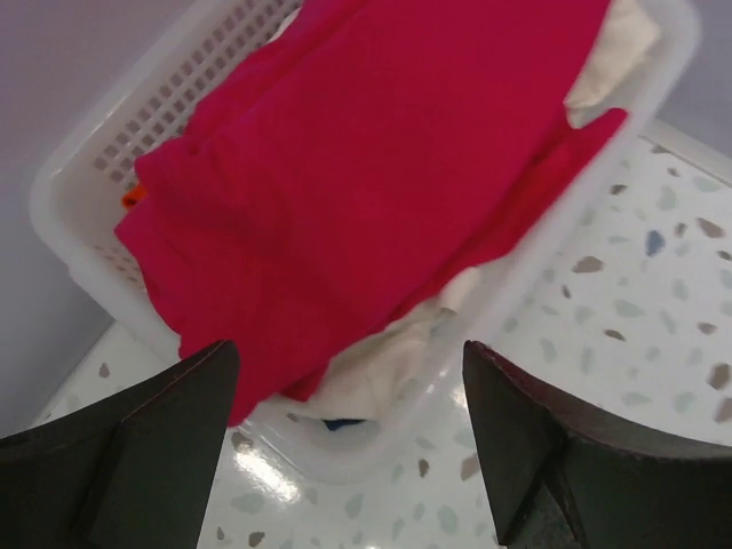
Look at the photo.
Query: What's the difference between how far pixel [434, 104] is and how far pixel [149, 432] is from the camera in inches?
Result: From the camera, pixel [434, 104] is more distant than pixel [149, 432] by 5.4 inches.
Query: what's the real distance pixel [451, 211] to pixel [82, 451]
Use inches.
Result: Going straight from pixel [451, 211] to pixel [82, 451] covers 7.5 inches.
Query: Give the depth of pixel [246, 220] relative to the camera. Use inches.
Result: Relative to the camera, pixel [246, 220] sits at a depth of 8.4 inches.
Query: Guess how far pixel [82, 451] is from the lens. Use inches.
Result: Relative to the camera, pixel [82, 451] sits at a depth of 2.7 inches.
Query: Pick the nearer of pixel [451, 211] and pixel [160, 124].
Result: Of pixel [451, 211] and pixel [160, 124], the one in front from the camera's view is pixel [451, 211].
